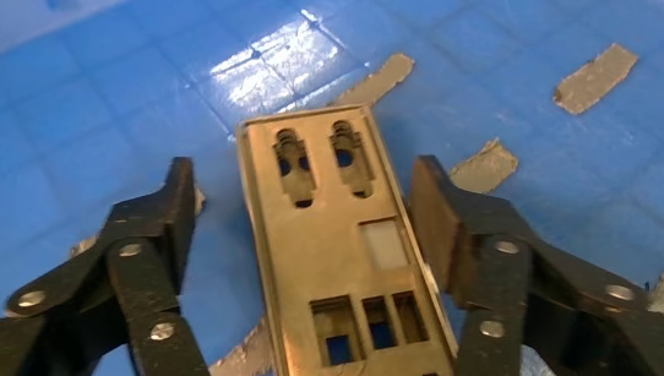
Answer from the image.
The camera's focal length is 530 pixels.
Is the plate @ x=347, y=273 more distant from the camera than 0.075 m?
Yes.
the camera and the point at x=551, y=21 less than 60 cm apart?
Yes.
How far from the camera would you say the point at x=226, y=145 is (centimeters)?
21.9
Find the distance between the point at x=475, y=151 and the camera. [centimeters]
22.0
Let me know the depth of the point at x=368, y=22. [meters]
0.263
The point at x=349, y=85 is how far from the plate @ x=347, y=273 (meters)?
0.100
